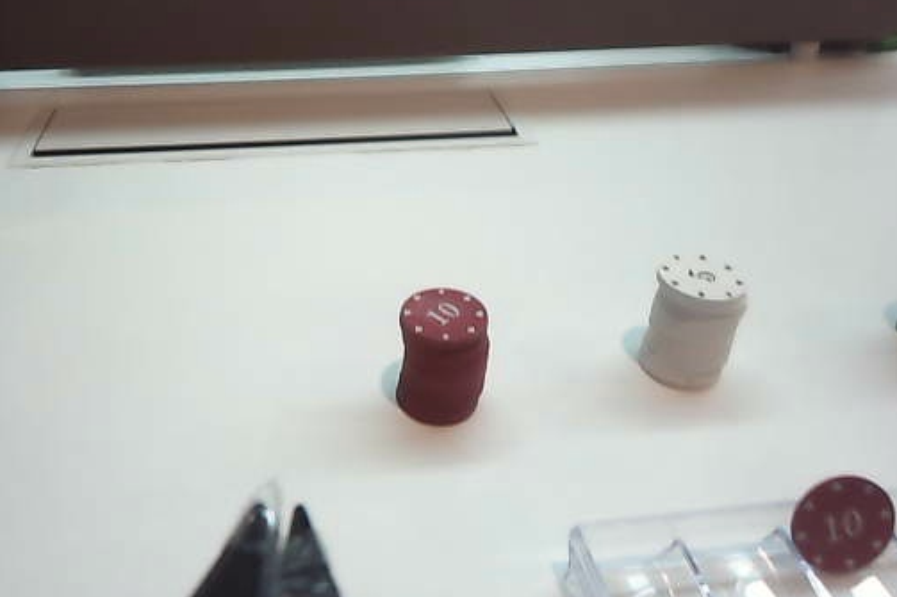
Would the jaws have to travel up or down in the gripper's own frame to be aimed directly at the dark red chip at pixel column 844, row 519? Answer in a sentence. In gripper coordinates, pointing straight at the dark red chip at pixel column 844, row 519 requires the gripper to move down.
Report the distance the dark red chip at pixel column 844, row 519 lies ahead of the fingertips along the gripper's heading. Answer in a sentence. In the gripper's forward direction, the gap from the tips to the dark red chip at pixel column 844, row 519 measures 5.6 inches.
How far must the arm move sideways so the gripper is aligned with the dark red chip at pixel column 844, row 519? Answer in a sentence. The left-right offset of the dark red chip at pixel column 844, row 519 with respect to the end effector is 7.4 inches to the right.
